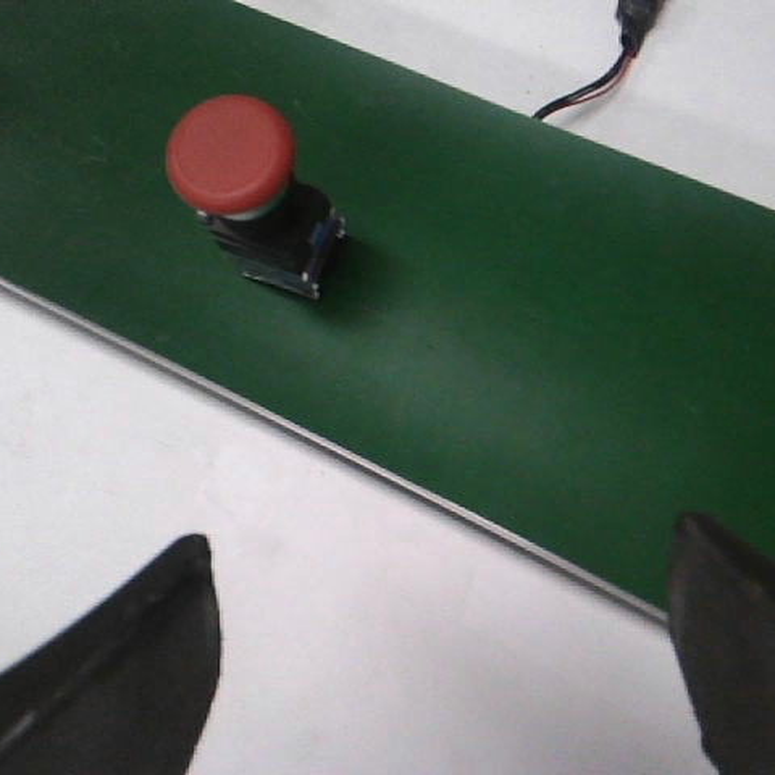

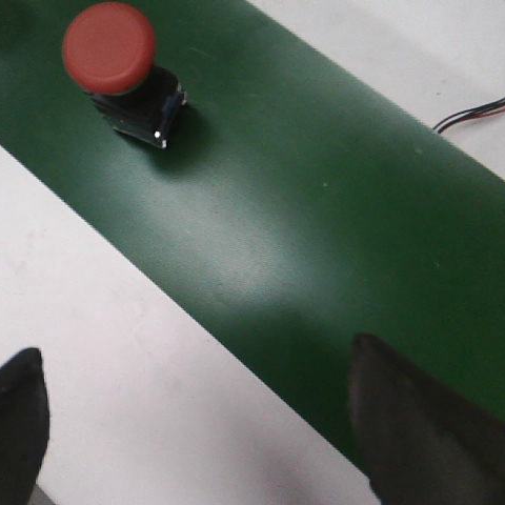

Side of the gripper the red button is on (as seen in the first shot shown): left
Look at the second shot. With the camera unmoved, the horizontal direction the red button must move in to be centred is right.
